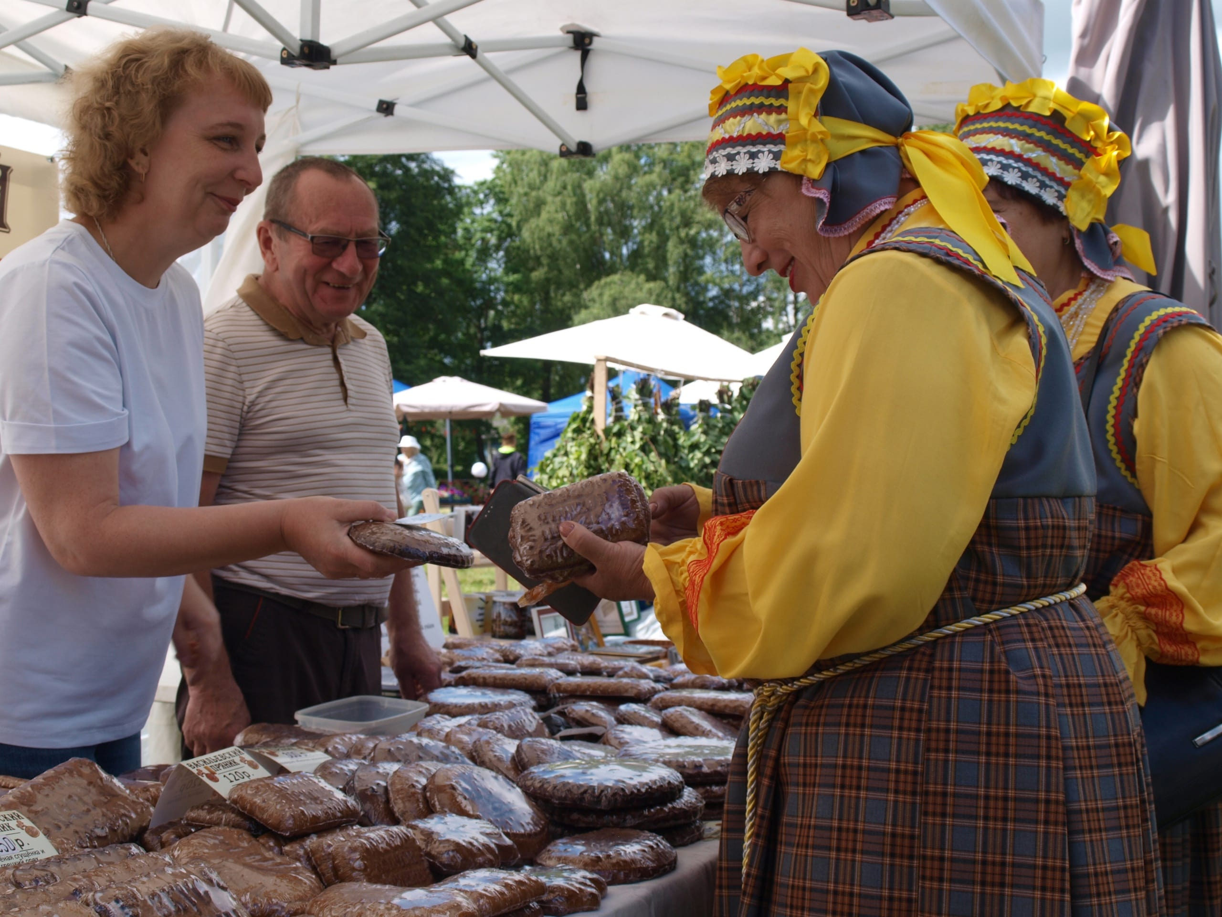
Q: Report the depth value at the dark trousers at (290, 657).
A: 200.3 centimetres.
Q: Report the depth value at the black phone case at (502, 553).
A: 162.7 centimetres.
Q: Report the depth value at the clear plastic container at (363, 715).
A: 190.2 centimetres.
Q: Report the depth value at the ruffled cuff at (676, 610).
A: 133.2 centimetres.
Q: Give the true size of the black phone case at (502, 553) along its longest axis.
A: 18.1 centimetres.
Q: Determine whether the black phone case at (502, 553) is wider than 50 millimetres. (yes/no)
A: Yes.
